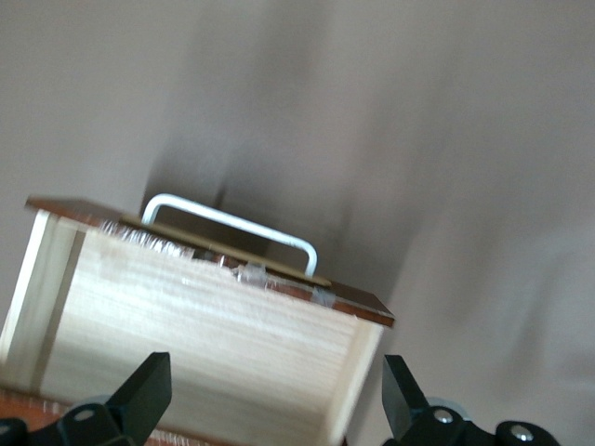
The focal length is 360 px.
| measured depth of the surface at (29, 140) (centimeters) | 45.9 |
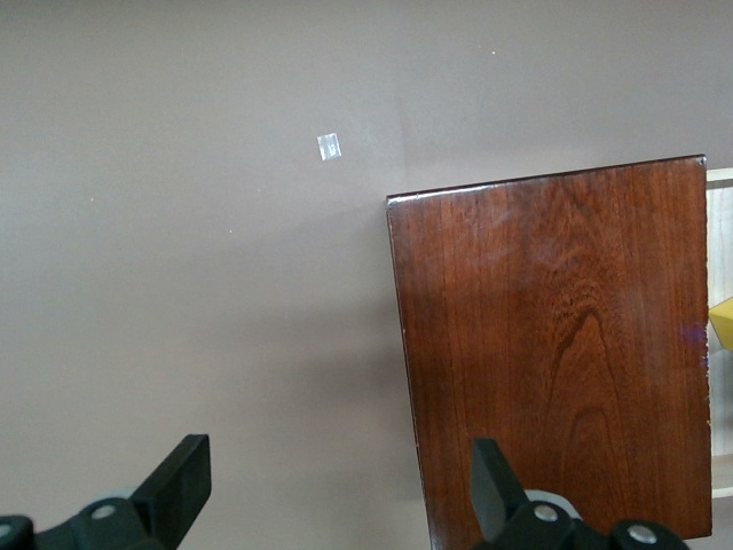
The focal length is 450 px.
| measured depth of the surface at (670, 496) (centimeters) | 39.5 |
